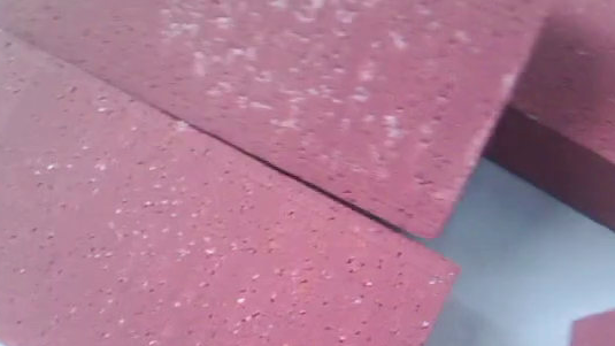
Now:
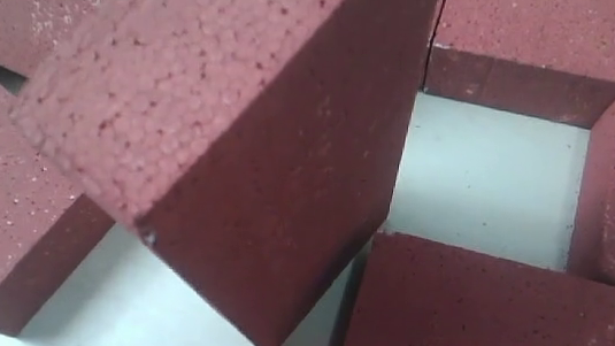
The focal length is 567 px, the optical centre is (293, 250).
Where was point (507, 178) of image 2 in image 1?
out of view
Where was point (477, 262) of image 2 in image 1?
out of view
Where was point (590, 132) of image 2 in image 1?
out of view
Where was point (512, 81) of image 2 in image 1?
out of view
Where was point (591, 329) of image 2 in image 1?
out of view
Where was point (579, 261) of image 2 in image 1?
out of view
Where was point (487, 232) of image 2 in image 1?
out of view
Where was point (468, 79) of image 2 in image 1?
out of view
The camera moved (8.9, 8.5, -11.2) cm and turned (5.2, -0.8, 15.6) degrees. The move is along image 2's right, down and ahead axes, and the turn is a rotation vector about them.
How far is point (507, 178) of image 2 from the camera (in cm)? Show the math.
Same point in image 1: out of view, so can't triangulate
Depth: about 36.2 cm
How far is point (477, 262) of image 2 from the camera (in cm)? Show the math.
Same point in image 1: out of view, so can't triangulate
Depth: about 30.0 cm
